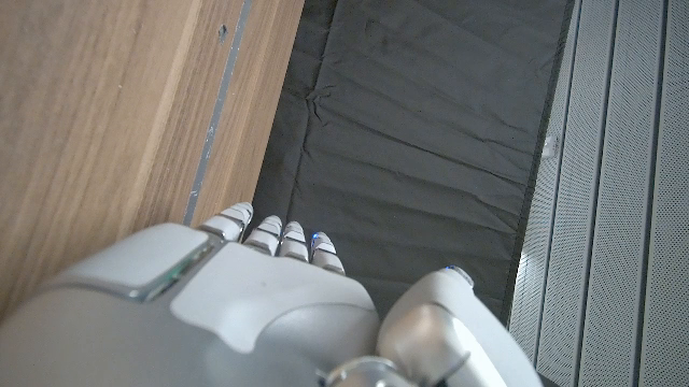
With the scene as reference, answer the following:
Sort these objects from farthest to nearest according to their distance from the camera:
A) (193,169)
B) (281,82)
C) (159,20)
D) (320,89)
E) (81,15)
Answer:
(320,89), (281,82), (193,169), (159,20), (81,15)

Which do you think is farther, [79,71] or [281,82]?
[281,82]

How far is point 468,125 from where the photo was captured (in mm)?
757

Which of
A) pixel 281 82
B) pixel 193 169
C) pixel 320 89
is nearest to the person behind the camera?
pixel 193 169

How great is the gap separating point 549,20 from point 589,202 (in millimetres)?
914

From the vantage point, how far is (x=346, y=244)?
64.8cm

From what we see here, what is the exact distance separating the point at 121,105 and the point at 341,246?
1.803 ft

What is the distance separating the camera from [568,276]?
1.25 meters

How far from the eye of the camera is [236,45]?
26.2 centimetres

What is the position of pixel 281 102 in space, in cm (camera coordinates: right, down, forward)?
(-14.8, -22.7, 60.6)

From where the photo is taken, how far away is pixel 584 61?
1375 millimetres

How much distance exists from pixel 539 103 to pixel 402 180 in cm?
57.4

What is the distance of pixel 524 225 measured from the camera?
0.80 m

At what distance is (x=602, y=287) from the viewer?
3.644ft

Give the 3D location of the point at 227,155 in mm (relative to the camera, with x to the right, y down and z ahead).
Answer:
(-149, -54, 316)

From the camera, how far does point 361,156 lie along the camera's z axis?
66.6 cm

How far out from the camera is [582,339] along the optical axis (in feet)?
3.71

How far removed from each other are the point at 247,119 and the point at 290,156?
252mm

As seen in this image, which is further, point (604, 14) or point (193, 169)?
point (604, 14)

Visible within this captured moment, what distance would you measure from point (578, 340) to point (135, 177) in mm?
1740

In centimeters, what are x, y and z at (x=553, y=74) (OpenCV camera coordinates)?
(74.7, -40.2, 83.2)

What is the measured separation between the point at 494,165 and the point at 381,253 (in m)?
0.47
